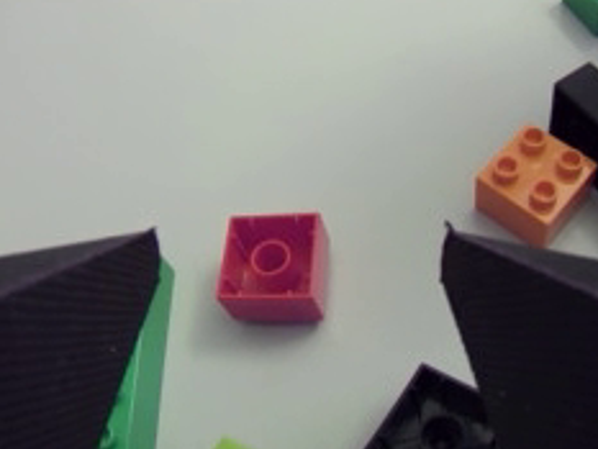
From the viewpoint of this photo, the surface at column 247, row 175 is 238 mm away.
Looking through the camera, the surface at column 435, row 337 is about 185 mm away.
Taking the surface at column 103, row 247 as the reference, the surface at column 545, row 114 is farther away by 117 mm.
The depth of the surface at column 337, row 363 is 189 mm.
